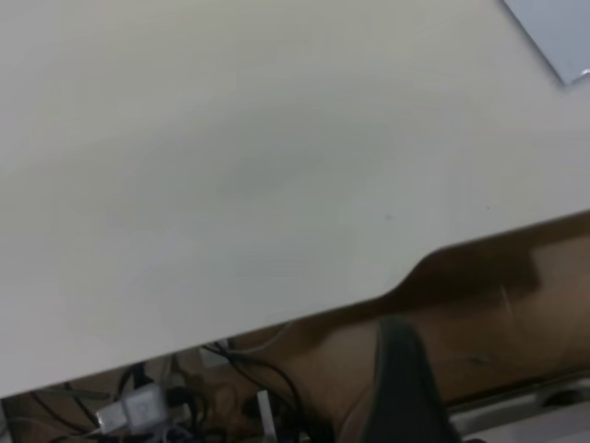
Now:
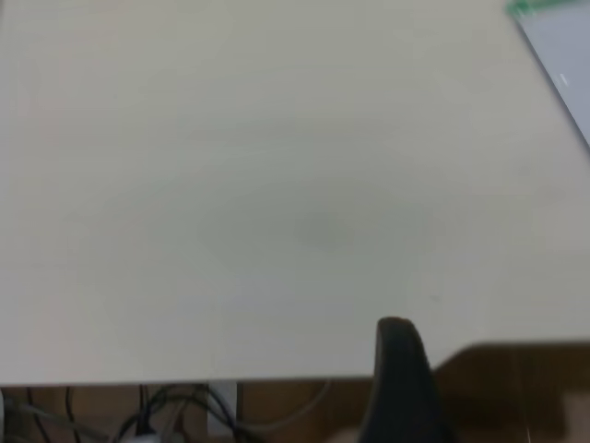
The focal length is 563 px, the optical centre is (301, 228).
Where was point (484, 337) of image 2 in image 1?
[443, 242]
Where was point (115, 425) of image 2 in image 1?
[113, 382]
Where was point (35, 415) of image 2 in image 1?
[32, 393]
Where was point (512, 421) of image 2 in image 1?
[486, 286]
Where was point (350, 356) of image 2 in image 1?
[316, 292]
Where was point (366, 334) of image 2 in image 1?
[327, 267]
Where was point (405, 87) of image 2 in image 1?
out of view
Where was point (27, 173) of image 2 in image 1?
out of view
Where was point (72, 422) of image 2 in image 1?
[70, 390]
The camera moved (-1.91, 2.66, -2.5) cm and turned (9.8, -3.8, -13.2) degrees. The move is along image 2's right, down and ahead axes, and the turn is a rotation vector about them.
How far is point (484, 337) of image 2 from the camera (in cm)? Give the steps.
In image 1: (443, 242)
Lens distortion: small
With the camera's turn undone = (443, 242) rotated by (-9.8, 3.8, 13.2) degrees = (469, 378)
Disparity in y = 378 - 337 = 41 px
Pixels from centre = 378 - 228 = 150 px
Depth = (focal length * move down - pixels from centre * move ahead) / disparity = (563 * 2.66 - 150 * (-2.5)) / 41 = (1497.58 - (-375)) / 41 = 1872.58 / 41 = 45.7 cm
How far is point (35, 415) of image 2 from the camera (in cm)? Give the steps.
In image 1: (32, 393)
Lens distortion: small
With the camera's turn undone = (32, 393) rotated by (-9.8, 3.8, 13.2) degrees = (21, 431)
Disparity in y = 431 - 415 = 16 px
Pixels from centre = 431 - 228 = 203 px
Depth = (focal length * move down - pixels from centre * move ahead) / disparity = (563 * 2.66 - 203 * (-2.5)) / 16 = (1497.58 - (-507.5)) / 16 = 2005.08 / 16 = 125.3 cm
